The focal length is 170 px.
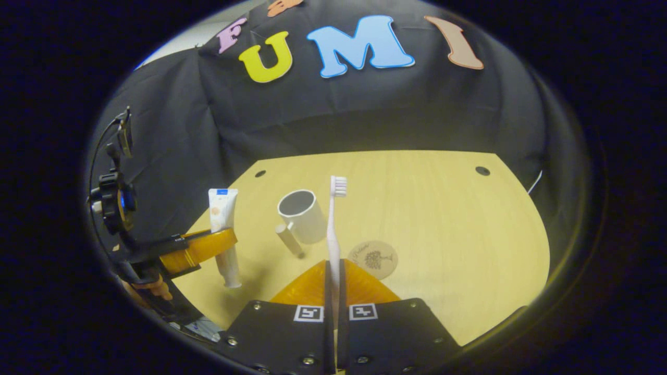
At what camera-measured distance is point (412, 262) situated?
0.268m

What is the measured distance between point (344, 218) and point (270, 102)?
0.710 meters

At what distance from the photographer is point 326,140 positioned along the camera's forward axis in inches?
28.67

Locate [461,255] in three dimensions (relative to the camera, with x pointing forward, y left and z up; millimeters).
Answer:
(237, -253, -142)

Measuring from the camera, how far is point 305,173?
0.654m

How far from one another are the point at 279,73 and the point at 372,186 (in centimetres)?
69.3

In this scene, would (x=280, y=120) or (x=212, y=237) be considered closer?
(x=212, y=237)

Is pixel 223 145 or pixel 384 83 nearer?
pixel 384 83

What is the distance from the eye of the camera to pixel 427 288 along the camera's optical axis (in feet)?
0.700

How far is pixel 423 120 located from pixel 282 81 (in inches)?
24.40

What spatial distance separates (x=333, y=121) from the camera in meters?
0.644

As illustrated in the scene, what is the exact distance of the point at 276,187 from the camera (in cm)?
60.3

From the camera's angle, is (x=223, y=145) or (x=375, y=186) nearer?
(x=375, y=186)

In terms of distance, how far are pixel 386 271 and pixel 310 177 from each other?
457 millimetres

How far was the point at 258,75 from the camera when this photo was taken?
1.839 feet

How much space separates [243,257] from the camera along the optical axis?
35.1 cm

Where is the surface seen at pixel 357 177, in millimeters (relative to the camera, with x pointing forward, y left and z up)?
(555, -79, 57)

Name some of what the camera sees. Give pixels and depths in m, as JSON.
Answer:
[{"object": "desktop", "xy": [443, 235], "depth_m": 0.293}, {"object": "white cup", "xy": [302, 214], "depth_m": 0.296}, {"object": "round coaster", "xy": [373, 258], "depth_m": 0.296}, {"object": "toothbrush", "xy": [333, 246], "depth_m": 0.154}]
